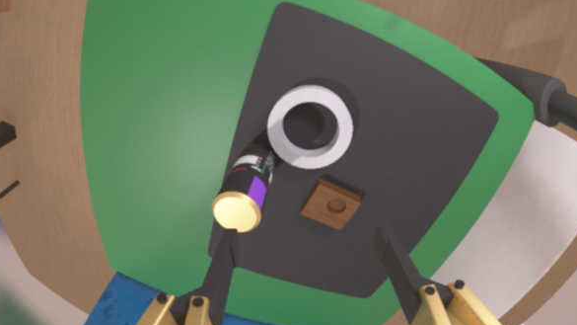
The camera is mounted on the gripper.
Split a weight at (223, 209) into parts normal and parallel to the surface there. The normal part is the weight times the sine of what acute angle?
90°
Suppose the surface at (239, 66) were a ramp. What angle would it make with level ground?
0°
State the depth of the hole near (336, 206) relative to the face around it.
8 mm
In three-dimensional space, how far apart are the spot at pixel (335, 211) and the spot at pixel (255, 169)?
160 mm
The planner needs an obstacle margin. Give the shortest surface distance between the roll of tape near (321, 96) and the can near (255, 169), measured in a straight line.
11 mm
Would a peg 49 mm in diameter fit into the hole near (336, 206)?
no
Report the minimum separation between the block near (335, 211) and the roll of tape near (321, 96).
29 mm
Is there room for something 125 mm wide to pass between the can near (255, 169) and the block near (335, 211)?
no
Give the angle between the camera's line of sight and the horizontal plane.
63°
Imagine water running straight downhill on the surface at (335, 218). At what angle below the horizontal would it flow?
1°
